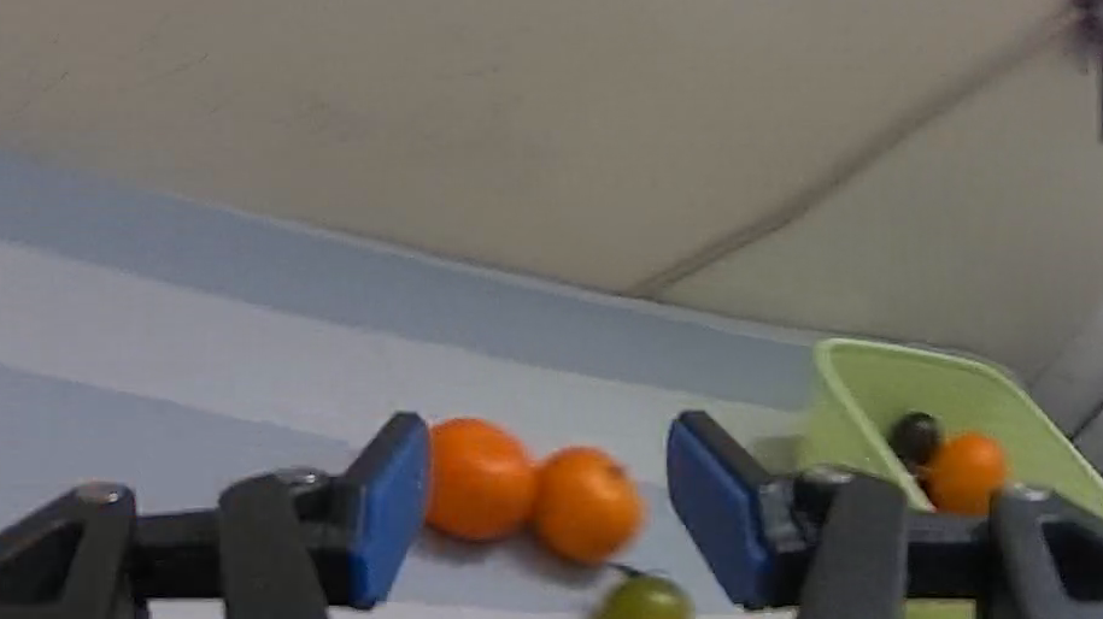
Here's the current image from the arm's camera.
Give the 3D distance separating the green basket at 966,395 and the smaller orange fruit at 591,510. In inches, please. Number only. 10.4
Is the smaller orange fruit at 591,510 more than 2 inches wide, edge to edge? No.
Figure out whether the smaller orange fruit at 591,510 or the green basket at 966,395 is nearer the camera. smaller orange fruit
